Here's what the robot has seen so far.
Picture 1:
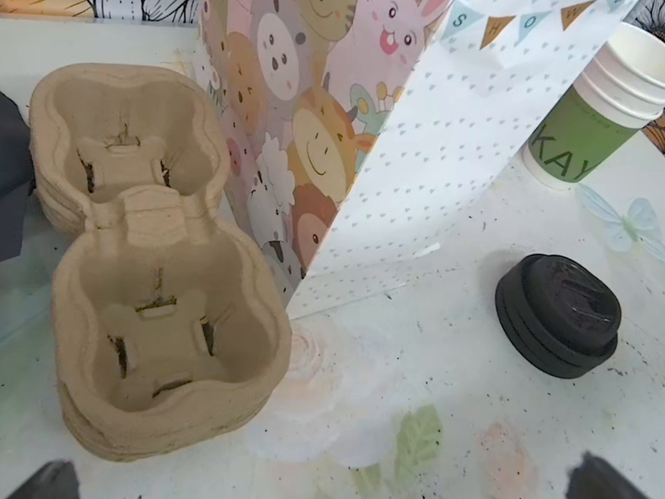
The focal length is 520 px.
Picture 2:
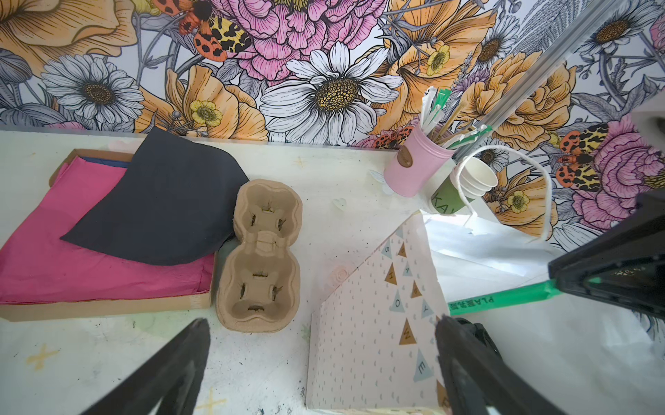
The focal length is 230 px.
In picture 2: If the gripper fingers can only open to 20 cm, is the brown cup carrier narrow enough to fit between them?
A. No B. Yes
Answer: B.
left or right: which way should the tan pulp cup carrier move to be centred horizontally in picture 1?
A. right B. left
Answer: A.
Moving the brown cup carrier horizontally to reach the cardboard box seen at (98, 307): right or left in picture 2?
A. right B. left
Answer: B.
